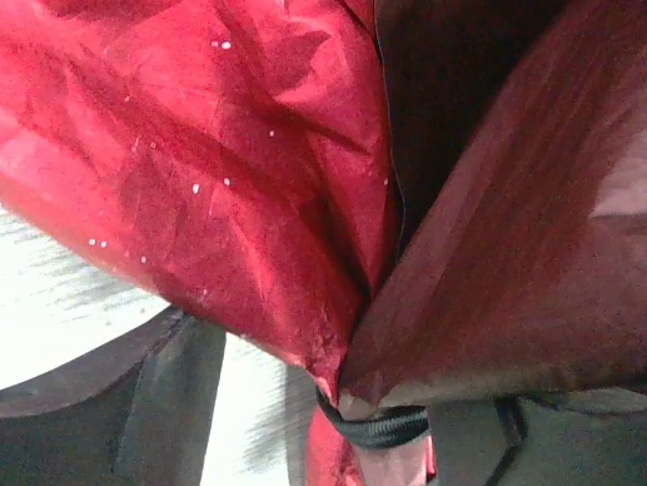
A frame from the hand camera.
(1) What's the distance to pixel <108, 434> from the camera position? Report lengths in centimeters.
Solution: Around 7.1cm.
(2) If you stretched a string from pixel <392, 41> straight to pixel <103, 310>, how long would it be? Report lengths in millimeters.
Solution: roughly 110mm
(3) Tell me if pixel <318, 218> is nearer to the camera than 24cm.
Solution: Yep.
